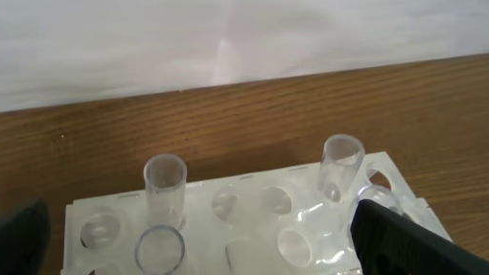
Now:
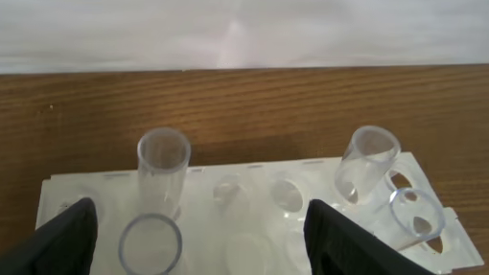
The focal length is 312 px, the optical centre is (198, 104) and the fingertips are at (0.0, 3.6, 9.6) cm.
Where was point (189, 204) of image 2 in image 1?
[191, 215]
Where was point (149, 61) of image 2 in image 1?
[148, 85]
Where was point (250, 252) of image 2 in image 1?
[248, 252]
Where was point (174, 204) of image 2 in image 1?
[178, 216]
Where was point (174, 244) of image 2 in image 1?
[179, 249]
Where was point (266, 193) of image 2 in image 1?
[258, 199]
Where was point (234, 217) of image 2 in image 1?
[233, 223]
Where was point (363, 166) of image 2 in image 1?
[338, 169]
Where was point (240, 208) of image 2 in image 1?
[238, 214]
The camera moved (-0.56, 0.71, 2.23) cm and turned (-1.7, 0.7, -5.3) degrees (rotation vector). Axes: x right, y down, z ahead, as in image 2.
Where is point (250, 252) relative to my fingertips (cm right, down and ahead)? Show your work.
Match in image 1: (248, 252)
Lens distortion: small
With the camera's turn undone = (248, 252) rotated by (1.7, -0.7, 5.3) degrees = (230, 244)
Disparity in x = 230 - 250 = -20 px
Pixels from centre = 230 - 198 = 32 px
Depth = (focal length × move right - pixels from centre × move ahead) / disparity = (312 × (-0.56) - 32 × 2.23) / (-20) = (-174.72 - 71.36) / (-20) = -246.08 / (-20) = 12.3 cm
Right of the camera = (x - centre x) × depth / focal length = (250 - 198) × 12.3 / 312 = 2.1 cm
Down from the camera = (y - centre y) × depth / focal length = (252 - 104) × 12.3 / 312 = 5.8 cm
Offset = (right, down, depth) - fingertips = (2.1, 5.8, 12.3) - (0.0, 3.6, 9.6) = (2.1, 2.2, 2.7) cm
Between the fingers? no
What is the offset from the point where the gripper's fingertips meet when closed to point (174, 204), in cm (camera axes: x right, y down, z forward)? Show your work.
Match in image 1: (178, 216)
Lens distortion: small
With the camera's turn undone = (178, 216) rotated by (1.7, -0.7, 5.3) degrees = (165, 203)
Disparity in x = 165 - 174 = -9 px, too small to triangulate
Estimated depth ≈ 12.7 cm
Right of the camera = (x - centre x) × depth / focal length = (174 - 198) × 12.7 / 312 = -1.0 cm
Down from the camera = (y - centre y) × depth / focal length = (204 - 104) × 12.7 / 312 = 4.1 cm
Offset = (right, down, depth) - fingertips = (-1.0, 4.1, 12.7) - (0.0, 3.6, 9.6) = (-1.0, 0.5, 3.1) cm
Between the fingers? no
